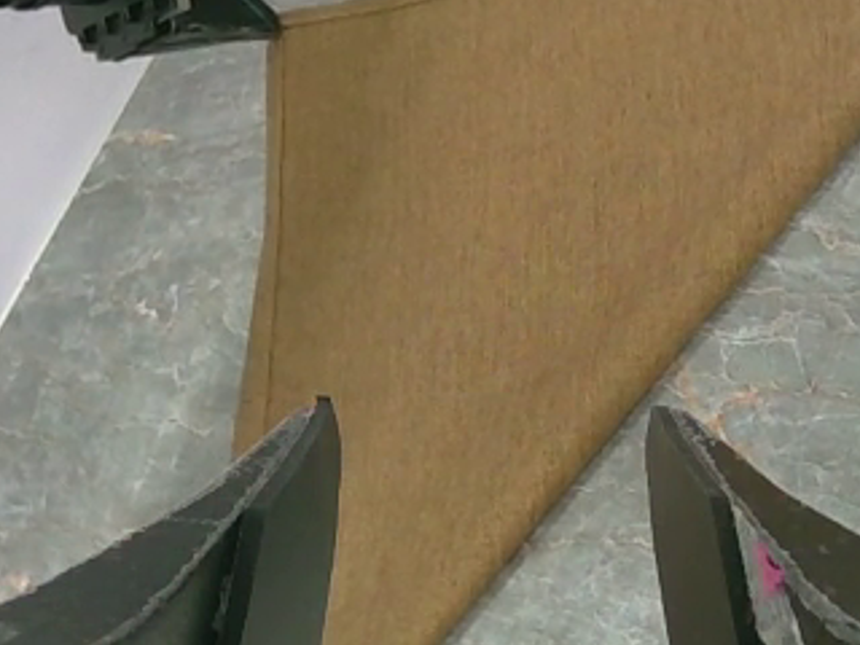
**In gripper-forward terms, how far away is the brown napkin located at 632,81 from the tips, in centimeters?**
Estimated 30.2cm.

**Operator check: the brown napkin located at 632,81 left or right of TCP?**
Right, that's it.

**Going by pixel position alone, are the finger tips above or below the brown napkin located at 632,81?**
The finger tips appear below the brown napkin located at 632,81 in the image.

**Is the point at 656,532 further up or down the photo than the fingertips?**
The point at 656,532 is further down in the photo.

